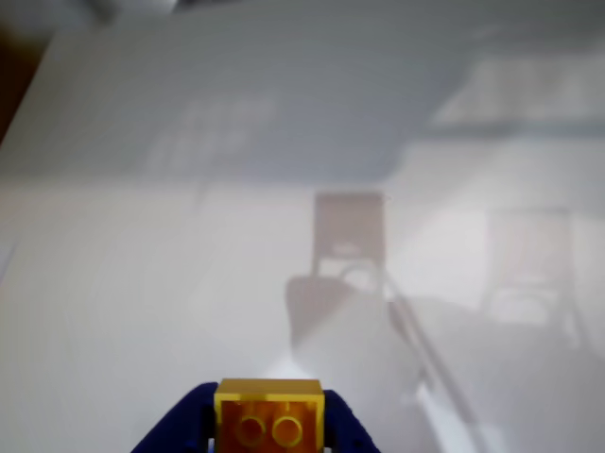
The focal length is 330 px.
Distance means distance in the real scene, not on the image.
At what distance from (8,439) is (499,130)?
524 millimetres

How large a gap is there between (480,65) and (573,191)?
0.119 meters

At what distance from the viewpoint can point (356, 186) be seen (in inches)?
10.49

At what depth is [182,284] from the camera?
29.2 centimetres

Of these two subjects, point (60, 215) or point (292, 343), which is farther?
point (60, 215)

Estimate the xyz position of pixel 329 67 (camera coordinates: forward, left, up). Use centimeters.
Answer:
(30.4, -2.7, 15.1)

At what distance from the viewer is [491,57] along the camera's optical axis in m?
0.260

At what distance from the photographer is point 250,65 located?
1.097 feet

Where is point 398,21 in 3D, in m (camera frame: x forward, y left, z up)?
(0.293, -0.087, 0.188)

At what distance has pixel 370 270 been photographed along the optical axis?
24.6cm

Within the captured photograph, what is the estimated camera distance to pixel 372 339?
0.769 ft

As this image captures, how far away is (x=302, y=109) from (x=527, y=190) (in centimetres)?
19.1

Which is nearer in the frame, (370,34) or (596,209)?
(596,209)

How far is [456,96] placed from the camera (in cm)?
26.0

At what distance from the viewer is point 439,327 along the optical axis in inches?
8.75

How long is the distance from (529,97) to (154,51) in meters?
0.387
